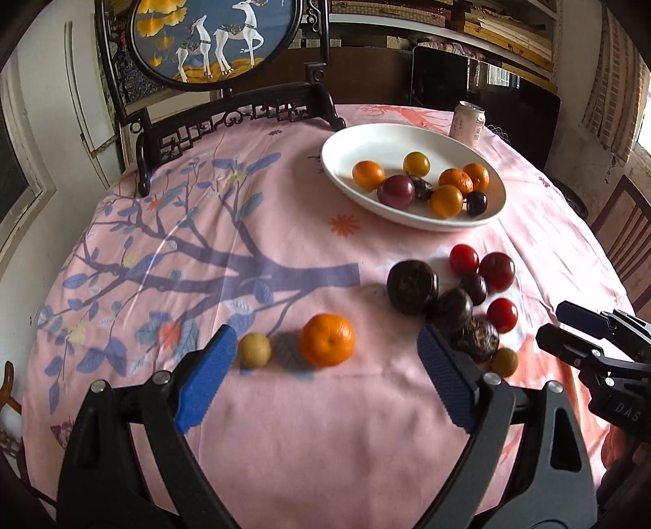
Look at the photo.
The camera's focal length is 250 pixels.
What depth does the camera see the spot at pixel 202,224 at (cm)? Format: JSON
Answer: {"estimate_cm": 27.0}
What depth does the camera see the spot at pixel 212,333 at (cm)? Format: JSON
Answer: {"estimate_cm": 18.6}
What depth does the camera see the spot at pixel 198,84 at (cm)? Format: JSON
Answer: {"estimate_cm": 30.1}
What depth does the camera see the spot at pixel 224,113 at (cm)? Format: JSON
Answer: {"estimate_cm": 37.2}
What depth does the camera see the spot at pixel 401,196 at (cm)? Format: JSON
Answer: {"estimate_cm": 24.1}
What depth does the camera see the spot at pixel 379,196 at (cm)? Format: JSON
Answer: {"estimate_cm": 25.4}
